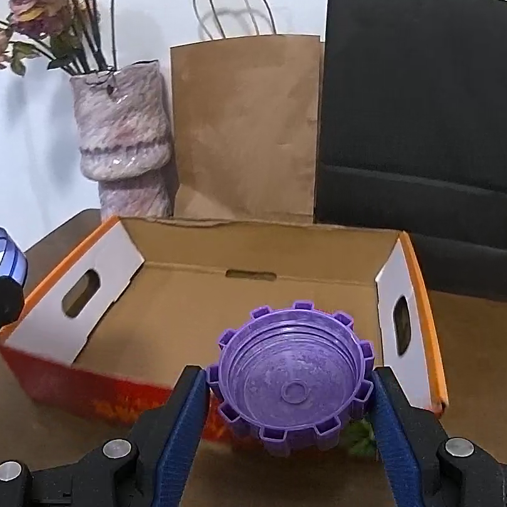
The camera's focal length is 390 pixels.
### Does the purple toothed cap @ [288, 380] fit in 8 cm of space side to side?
Yes

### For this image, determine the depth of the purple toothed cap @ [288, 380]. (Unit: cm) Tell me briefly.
The camera sees the purple toothed cap @ [288, 380] at a depth of 12.0 cm.

